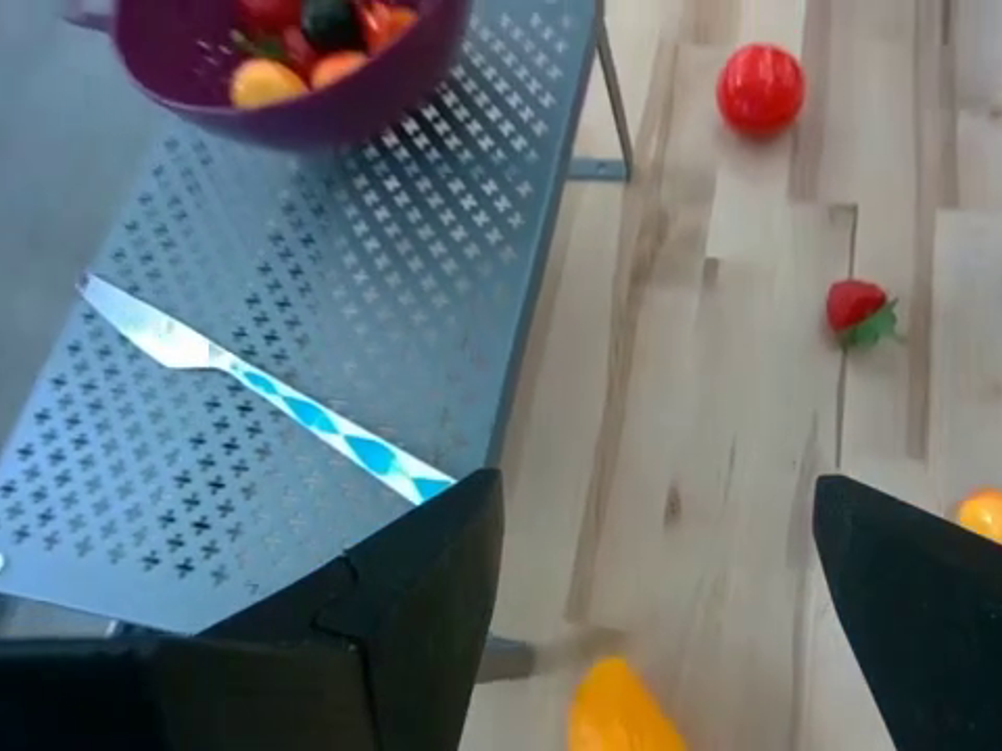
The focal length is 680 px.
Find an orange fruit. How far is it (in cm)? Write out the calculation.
Position in the image: (266, 82)
Opposite edges: (232, 83), (303, 83)
Span in pixels = 303 − 232 = 71 px
Actual span ≈ 2.7 cm
Distance = focal length × actual span ÷ span in pixels = 680 × 2.7 ÷ 71 = 25.9 cm
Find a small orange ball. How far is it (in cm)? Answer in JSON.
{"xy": [994, 514], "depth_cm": 31.2}
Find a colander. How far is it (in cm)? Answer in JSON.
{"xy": [182, 59], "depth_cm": 28.7}
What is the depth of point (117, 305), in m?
0.300
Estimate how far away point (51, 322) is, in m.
1.606
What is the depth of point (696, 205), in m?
0.429
